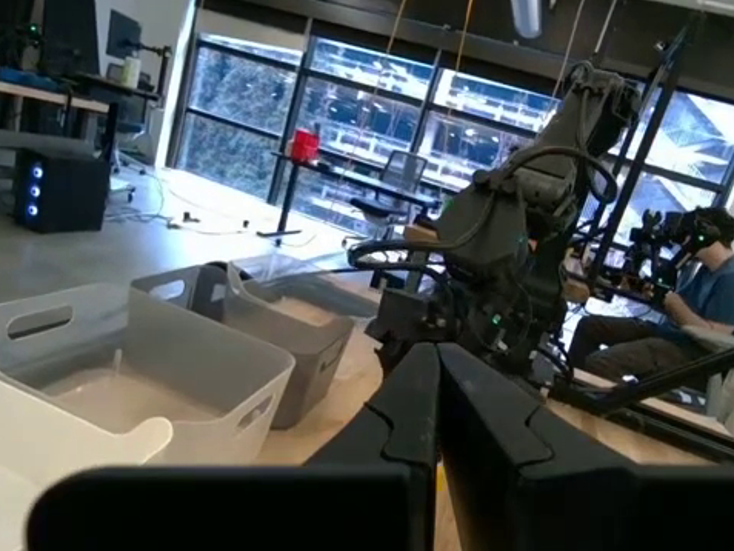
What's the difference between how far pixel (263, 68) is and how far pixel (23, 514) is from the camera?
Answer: Around 14.8 feet
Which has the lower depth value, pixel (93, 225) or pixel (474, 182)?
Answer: Pixel (474, 182)
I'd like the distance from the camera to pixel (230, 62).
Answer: Around 16.2 feet
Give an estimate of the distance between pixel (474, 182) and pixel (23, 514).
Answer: Around 1.2 feet
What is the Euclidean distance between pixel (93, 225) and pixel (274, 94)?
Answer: Around 6.9 feet
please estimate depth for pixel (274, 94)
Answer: Around 15.7 feet
